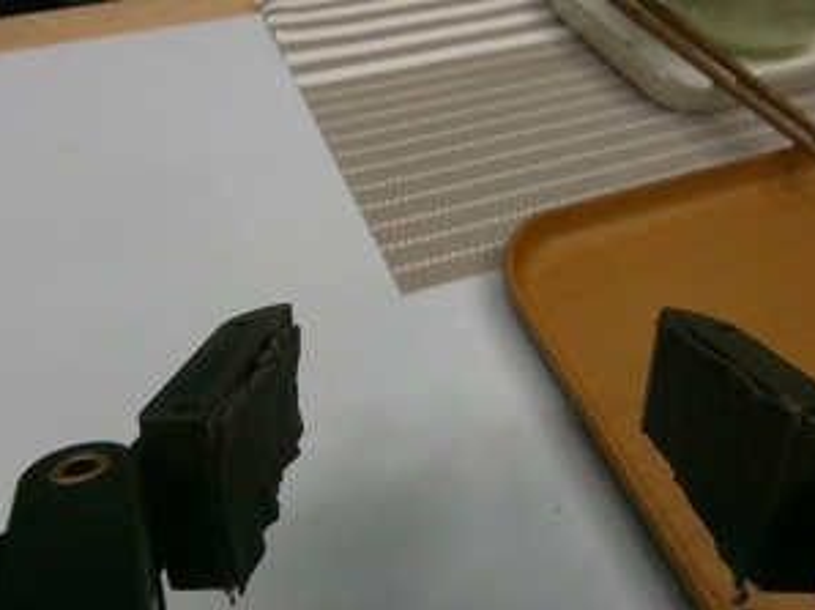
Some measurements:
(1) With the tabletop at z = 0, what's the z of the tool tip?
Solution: 7.0 centimetres
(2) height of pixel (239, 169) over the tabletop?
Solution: 0.0 centimetres
